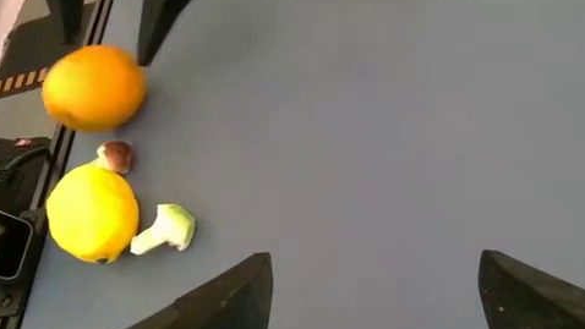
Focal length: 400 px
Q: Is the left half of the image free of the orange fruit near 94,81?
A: no
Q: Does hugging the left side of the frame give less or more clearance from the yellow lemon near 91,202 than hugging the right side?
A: less
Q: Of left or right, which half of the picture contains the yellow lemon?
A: left
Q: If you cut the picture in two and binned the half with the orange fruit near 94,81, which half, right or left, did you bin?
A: left
